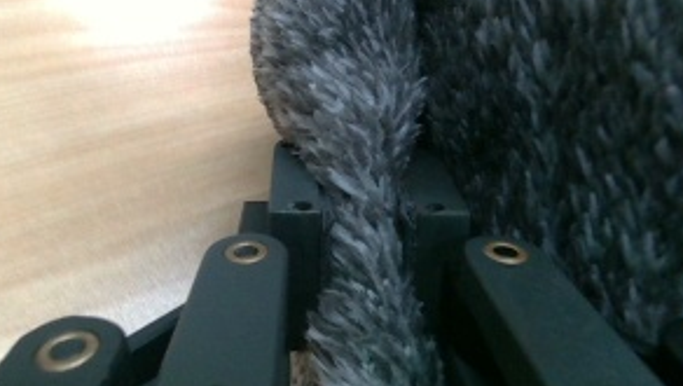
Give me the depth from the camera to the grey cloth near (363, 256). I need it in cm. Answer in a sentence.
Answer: The grey cloth near (363, 256) lies at roughly 8.5 cm from the camera.
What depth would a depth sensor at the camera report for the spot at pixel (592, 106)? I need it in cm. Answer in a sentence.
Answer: The image puts the spot at pixel (592, 106) at a depth of 9.7 cm.
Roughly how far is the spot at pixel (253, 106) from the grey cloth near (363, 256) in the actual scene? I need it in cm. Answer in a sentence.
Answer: Going straight from the spot at pixel (253, 106) to the grey cloth near (363, 256) covers 11.4 cm.
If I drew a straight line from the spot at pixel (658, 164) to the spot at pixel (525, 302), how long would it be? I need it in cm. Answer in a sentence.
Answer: Measured in 3D, the distance from the spot at pixel (658, 164) to the spot at pixel (525, 302) is 4.2 cm.
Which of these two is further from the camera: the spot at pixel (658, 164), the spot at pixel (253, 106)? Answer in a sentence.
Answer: For the spot at pixel (658, 164) versus the spot at pixel (253, 106), the deeper object is the spot at pixel (253, 106).
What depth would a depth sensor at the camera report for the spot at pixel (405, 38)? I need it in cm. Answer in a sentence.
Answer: The spot at pixel (405, 38) has a depth from the camera of 10.8 cm.
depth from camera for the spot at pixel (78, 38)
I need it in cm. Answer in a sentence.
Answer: From the look of it, the spot at pixel (78, 38) is 18.2 cm from the camera.
